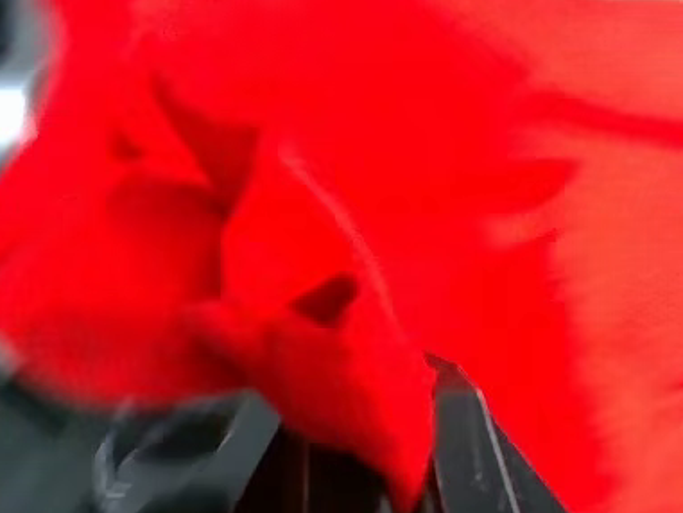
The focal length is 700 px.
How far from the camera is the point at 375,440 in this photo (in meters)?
0.062

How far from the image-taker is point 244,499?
63mm

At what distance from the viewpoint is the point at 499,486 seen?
0.209 feet

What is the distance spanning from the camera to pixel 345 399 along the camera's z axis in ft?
0.210

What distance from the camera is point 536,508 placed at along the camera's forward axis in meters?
0.063

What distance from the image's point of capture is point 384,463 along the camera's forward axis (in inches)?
2.44
